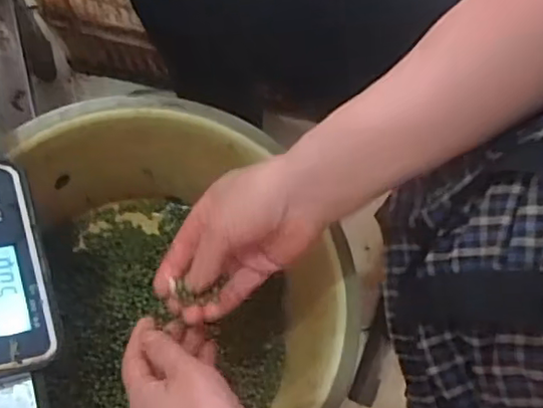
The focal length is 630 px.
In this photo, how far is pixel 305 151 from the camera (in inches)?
15.91

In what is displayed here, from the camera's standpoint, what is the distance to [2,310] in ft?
1.33

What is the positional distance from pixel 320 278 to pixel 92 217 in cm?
26.8

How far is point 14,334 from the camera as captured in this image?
40.0 cm

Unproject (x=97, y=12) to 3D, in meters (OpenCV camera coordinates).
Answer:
(-0.230, -0.246, 0.857)

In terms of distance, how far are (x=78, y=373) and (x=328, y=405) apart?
0.796ft

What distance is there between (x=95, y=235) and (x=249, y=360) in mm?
216

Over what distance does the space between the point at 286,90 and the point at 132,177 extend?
198mm

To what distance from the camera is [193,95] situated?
607mm

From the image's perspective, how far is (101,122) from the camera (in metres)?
0.59

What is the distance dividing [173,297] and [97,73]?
671 mm

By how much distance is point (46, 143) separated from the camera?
567mm

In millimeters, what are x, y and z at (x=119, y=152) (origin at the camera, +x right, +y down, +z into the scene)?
(-153, -49, 637)

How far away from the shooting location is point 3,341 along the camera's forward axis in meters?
0.40

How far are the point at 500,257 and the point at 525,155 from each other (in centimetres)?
6.9

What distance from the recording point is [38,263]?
425mm

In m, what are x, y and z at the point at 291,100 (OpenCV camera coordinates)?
(0.018, -0.093, 0.612)

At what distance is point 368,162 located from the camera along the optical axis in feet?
1.32
